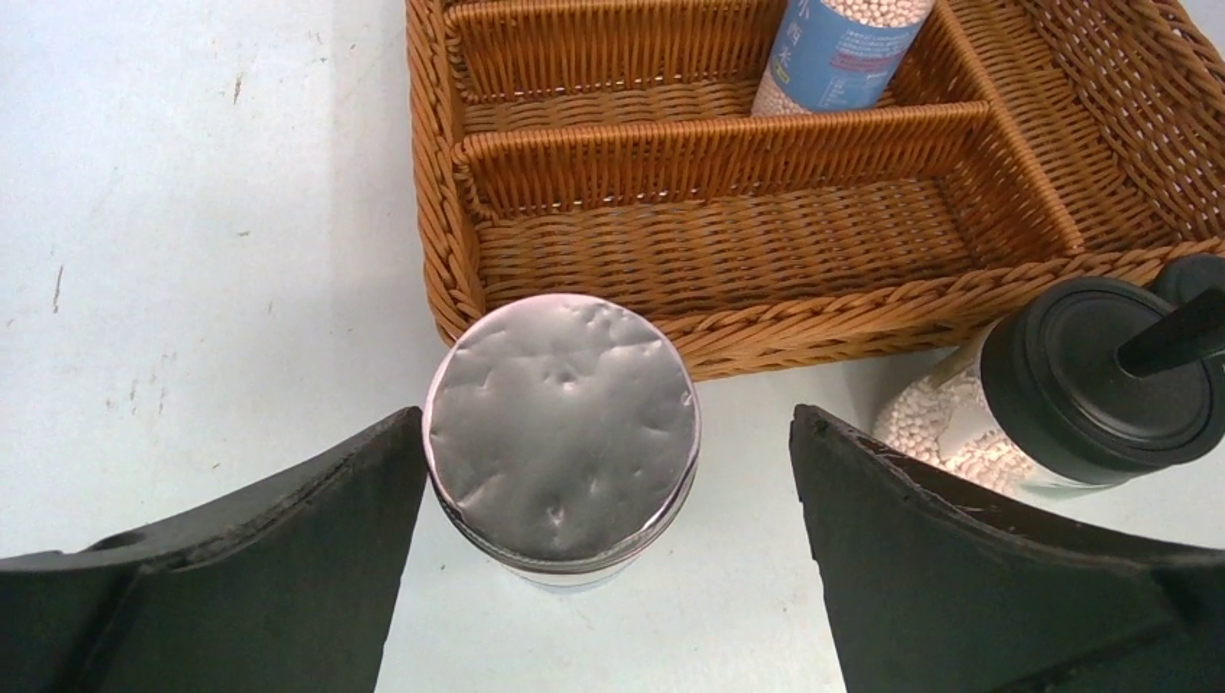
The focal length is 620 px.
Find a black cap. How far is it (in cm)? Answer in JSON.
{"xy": [1108, 425], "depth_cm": 17.8}
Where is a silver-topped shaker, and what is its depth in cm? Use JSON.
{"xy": [564, 429], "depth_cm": 12.4}
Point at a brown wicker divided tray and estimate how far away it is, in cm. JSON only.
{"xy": [827, 237], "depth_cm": 32.2}
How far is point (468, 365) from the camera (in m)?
0.13
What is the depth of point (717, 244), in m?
0.32
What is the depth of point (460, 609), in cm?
24.5
